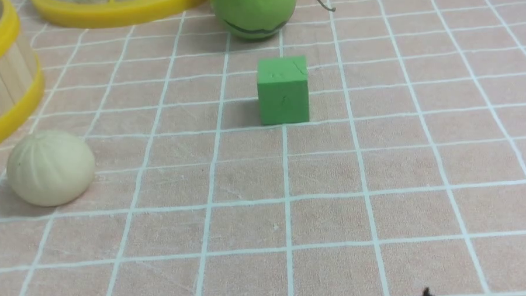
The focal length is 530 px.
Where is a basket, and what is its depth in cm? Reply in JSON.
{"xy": [75, 7], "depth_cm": 52.5}
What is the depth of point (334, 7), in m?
0.51
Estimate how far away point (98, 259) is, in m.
0.30
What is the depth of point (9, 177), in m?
0.33
